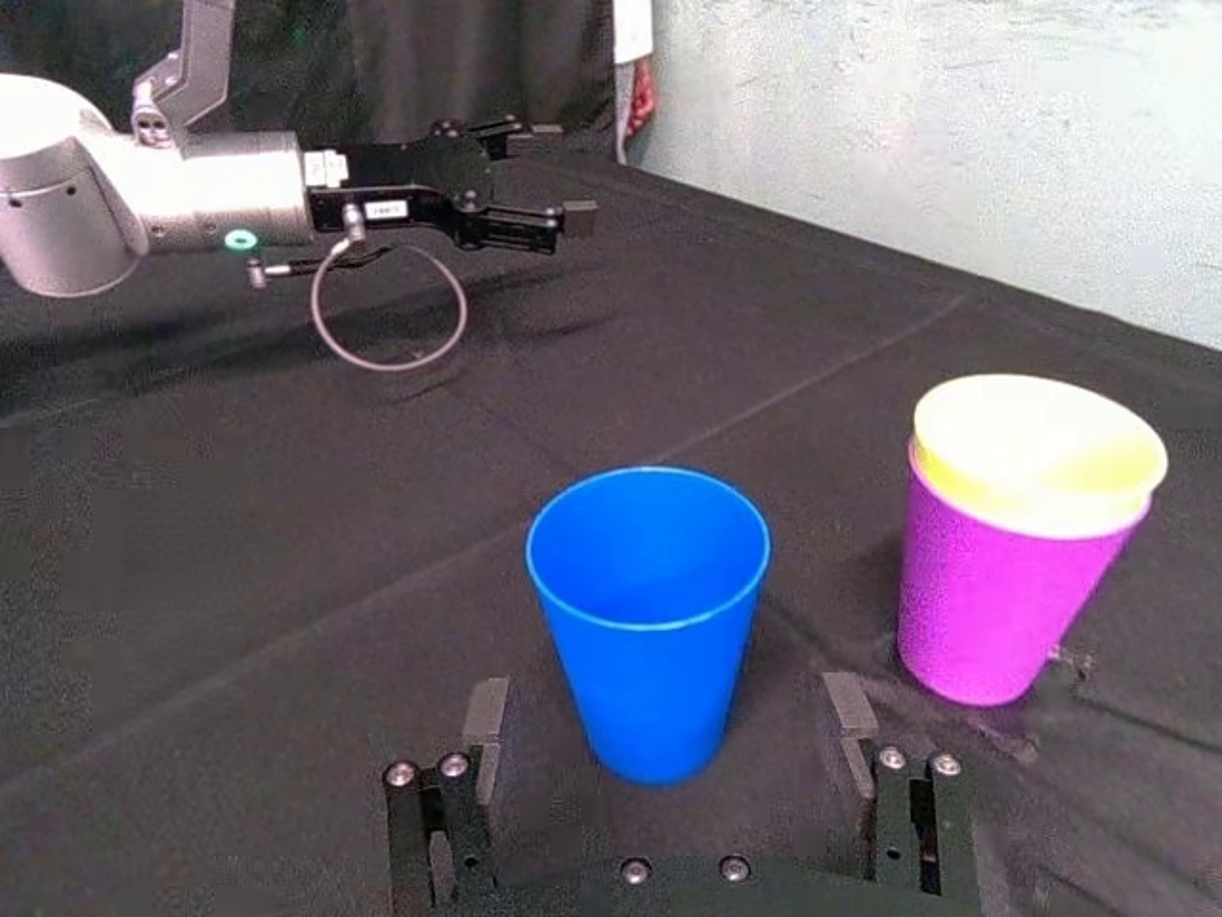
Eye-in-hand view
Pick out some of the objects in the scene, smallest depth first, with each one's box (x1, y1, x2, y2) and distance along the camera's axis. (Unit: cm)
yellow plastic cup: [911, 374, 1169, 539]; 21.2 cm
purple plastic cup: [897, 449, 1149, 707]; 21.4 cm
blue plastic cup: [525, 468, 771, 785]; 24.5 cm

